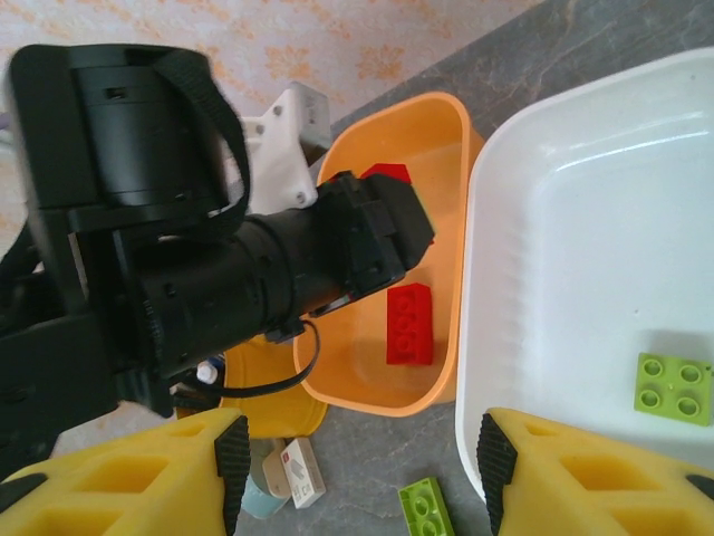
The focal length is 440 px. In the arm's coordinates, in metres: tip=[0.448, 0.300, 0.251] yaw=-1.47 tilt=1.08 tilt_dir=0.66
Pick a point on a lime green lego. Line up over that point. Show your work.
Lime green lego: at (673, 390)
Spot straight below the gripper: (650, 436)
Error right in the image: about 0.019 m
Error up in the image: about 0.022 m
Image right, in the arm's axes = (cos(yaw), sin(yaw)) = (cos(-1.47), sin(-1.47)) = (0.101, -0.995)
Image up, in the arm's axes = (-sin(yaw), cos(yaw)) = (0.995, 0.101)
Move = error right * image right + error up * image up = 0.019 * (0.101, -0.995) + 0.022 * (0.995, 0.101) = (0.024, -0.017) m
New position = tip + move = (0.448, 0.300) + (0.024, -0.017) = (0.472, 0.283) m
Distance to move = sqrt(0.024^2 + (-0.017)^2) = 0.029 m
Lined up already (within 0.02 m)? 0.029 >= 0.02, so no
